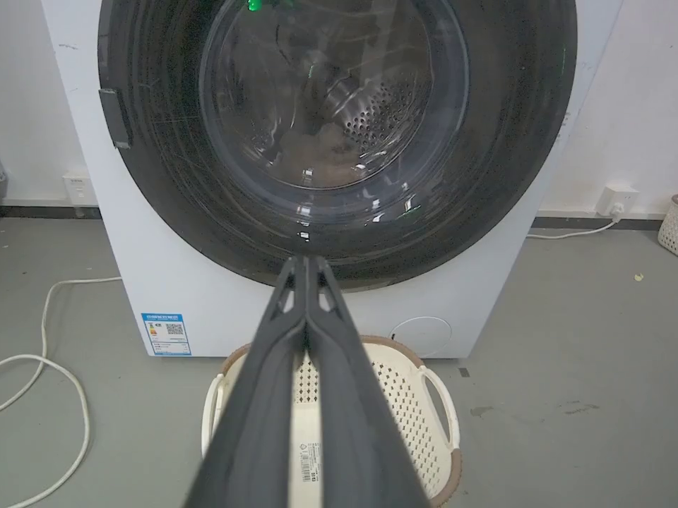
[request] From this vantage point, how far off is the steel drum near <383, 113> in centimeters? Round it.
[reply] 44cm
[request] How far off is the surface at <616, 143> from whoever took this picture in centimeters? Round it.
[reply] 105cm
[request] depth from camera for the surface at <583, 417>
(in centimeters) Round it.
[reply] 65cm
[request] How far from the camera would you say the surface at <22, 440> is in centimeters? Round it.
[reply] 50cm
